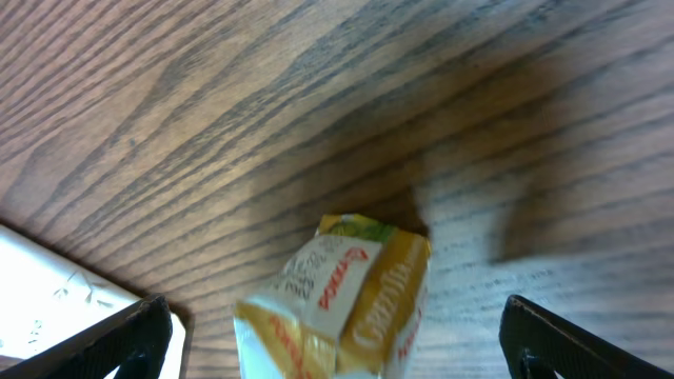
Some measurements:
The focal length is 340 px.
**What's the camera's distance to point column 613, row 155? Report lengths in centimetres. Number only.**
8.9

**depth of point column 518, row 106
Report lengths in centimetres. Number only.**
9.2

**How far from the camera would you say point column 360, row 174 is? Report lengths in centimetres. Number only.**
11.3

